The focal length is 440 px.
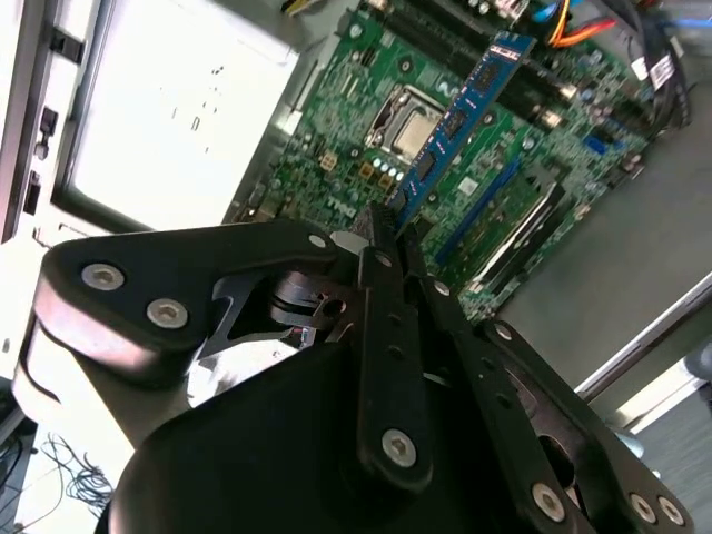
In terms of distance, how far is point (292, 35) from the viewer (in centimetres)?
22.9

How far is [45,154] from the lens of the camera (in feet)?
0.669

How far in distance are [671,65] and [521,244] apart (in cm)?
13.5

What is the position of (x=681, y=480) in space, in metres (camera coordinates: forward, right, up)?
(1.966, 1.474, -0.977)

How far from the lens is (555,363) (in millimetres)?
331

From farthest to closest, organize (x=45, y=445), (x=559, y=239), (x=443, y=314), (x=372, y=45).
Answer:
(x=45, y=445)
(x=559, y=239)
(x=372, y=45)
(x=443, y=314)

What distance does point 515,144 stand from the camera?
345mm

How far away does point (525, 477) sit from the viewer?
6.9 cm

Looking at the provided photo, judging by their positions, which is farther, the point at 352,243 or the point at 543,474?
the point at 352,243

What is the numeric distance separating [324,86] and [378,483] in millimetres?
315

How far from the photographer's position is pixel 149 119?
0.671 ft

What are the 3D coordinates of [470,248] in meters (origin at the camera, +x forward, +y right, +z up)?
(0.346, 0.090, 0.012)

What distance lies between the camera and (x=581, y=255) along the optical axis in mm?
357

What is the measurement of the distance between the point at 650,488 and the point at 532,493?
0.039m

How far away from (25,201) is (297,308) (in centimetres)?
18.6

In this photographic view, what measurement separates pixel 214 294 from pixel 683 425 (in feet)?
7.609

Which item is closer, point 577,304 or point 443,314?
point 443,314

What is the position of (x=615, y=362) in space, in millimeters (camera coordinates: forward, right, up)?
(258, 154, -58)

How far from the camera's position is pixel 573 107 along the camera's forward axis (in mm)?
328

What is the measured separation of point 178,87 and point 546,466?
7.93 inches

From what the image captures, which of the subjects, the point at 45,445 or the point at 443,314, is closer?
the point at 443,314

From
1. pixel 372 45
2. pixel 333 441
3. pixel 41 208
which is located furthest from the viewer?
pixel 372 45

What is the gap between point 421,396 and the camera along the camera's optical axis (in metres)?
0.078
